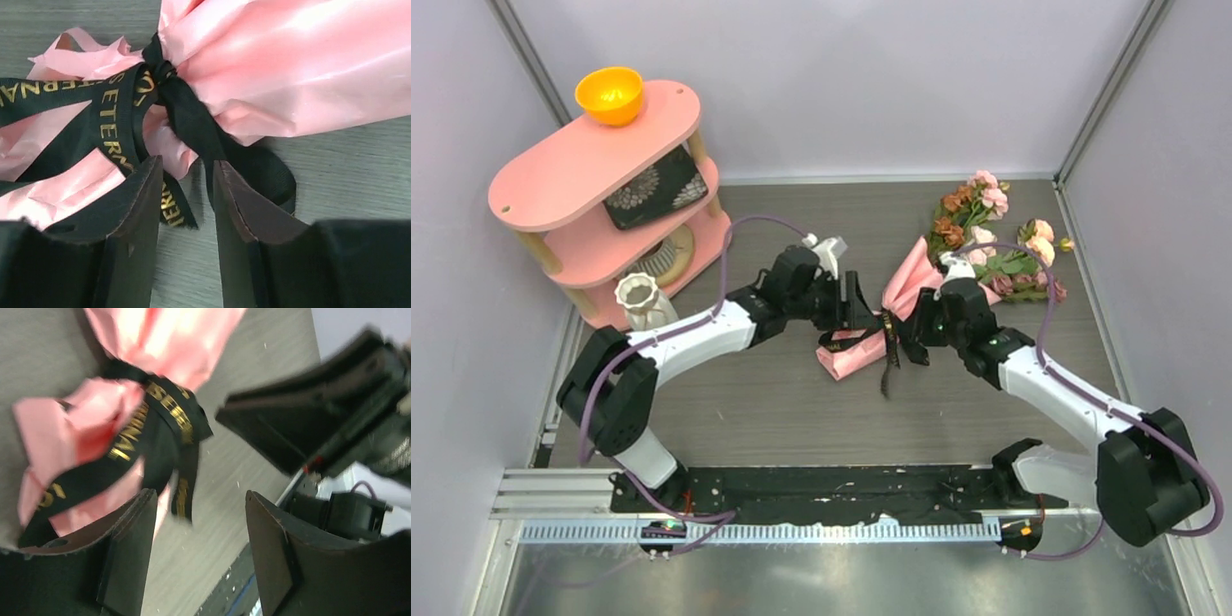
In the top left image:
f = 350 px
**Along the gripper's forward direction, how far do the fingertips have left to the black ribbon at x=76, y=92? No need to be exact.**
Looks like 2in.

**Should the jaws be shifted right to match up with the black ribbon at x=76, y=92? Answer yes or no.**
No.

